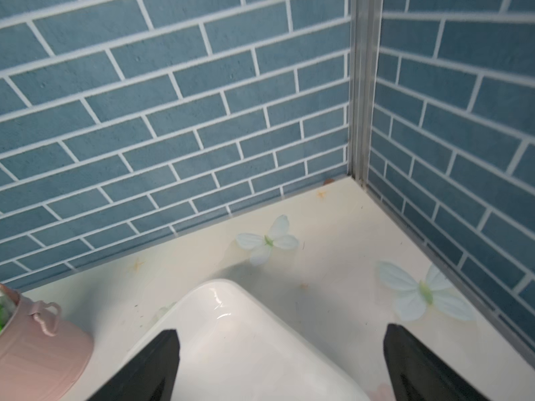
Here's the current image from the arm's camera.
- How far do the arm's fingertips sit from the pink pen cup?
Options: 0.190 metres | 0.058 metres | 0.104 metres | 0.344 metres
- 0.344 metres
